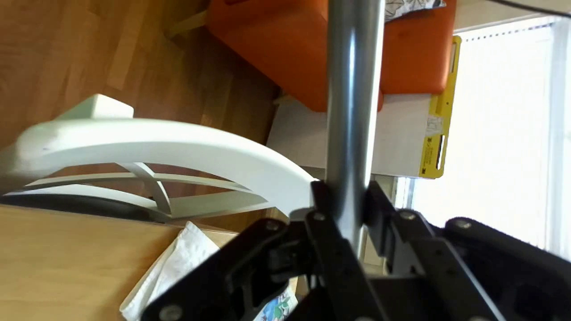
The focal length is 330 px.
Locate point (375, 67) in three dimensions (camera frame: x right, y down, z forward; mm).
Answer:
(37, -39, 136)

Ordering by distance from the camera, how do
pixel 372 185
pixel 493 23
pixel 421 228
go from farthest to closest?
pixel 493 23 → pixel 372 185 → pixel 421 228

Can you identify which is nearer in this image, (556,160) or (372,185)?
(372,185)

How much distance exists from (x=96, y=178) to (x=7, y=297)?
20.3 centimetres

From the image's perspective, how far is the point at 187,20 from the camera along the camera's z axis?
1.210 m

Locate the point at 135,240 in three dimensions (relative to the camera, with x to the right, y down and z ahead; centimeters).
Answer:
(-20.4, 10.4, 43.8)

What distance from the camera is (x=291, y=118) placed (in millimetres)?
1641

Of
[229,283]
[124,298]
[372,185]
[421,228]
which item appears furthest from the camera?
[124,298]

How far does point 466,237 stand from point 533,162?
4.186 ft

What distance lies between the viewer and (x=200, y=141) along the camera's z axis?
0.315m

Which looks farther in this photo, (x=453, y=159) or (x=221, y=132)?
(x=453, y=159)

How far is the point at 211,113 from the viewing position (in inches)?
58.20

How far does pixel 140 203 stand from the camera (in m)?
0.648

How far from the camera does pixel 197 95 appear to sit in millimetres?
1416

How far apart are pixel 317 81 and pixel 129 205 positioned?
0.833 metres

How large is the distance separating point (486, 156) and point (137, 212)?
1.176 meters

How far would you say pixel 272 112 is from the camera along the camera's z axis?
1.810m

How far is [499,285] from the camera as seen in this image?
0.104 metres

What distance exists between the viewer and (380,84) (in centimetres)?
137.0

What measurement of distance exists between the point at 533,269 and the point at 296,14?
0.907 metres

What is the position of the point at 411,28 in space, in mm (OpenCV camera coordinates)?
(447, -488, 1187)

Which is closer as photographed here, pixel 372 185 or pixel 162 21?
pixel 372 185

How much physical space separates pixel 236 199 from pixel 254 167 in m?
0.201
